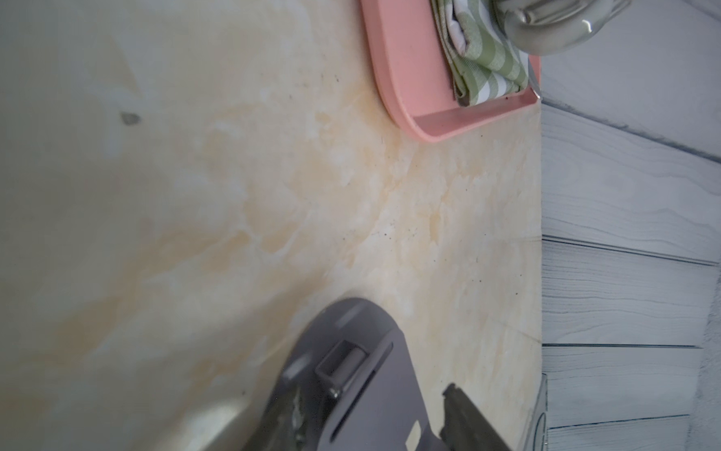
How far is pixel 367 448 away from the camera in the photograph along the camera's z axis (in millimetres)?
100

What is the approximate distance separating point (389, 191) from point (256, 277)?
75 millimetres

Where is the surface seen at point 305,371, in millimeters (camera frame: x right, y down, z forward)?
(-20, 50, 98)

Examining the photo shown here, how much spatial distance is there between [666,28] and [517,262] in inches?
12.74

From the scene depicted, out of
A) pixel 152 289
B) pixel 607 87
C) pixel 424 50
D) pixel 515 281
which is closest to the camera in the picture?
pixel 152 289

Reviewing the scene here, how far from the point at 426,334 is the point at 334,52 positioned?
0.483 feet

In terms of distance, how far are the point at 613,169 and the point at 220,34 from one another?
0.533 metres

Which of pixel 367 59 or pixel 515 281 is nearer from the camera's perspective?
pixel 367 59

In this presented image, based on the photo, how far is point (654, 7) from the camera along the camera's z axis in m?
0.341

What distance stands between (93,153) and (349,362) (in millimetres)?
90

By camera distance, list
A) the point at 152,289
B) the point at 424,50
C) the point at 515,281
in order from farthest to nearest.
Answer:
1. the point at 515,281
2. the point at 424,50
3. the point at 152,289

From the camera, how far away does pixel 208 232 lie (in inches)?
2.94

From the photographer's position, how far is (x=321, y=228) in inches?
4.07

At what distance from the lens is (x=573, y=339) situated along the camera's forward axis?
501 millimetres

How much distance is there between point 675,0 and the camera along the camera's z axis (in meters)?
0.330

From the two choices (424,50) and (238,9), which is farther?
(424,50)

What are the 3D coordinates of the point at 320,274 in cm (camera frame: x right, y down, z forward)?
(-1.5, 1.8, 10.3)

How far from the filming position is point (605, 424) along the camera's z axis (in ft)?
1.653

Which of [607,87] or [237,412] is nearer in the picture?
[237,412]

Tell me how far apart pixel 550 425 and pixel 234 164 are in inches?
31.81

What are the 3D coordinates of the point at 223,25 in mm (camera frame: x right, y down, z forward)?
(-36, -50, 77)

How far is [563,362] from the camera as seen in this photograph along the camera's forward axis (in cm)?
52.2

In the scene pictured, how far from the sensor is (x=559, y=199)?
457mm
